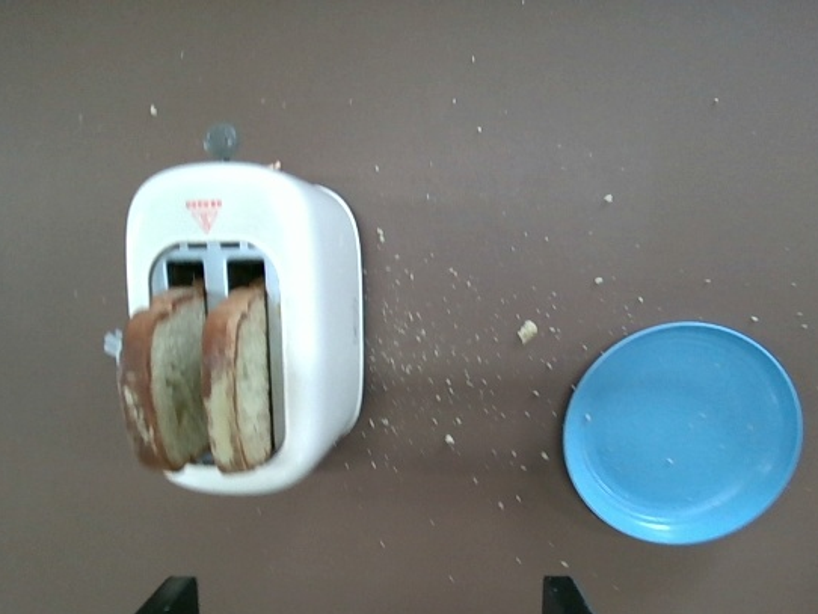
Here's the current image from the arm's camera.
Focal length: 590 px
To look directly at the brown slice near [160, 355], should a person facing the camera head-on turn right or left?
Right
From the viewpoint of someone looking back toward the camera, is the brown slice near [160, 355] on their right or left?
Right
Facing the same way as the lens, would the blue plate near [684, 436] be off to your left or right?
Right
